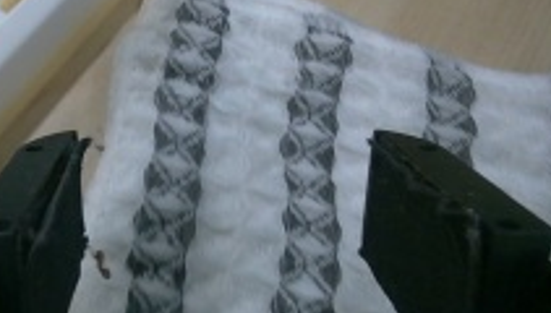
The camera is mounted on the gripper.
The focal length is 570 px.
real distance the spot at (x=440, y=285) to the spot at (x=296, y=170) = 7.1 cm
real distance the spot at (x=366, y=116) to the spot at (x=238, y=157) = 3.7 cm
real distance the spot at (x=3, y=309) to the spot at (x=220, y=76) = 9.7 cm
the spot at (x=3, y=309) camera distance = 6.4 cm
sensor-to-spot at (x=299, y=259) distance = 13.8 cm
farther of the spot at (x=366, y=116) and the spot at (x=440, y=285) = The spot at (x=366, y=116)
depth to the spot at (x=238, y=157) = 14.5 cm
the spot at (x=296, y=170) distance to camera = 14.7 cm
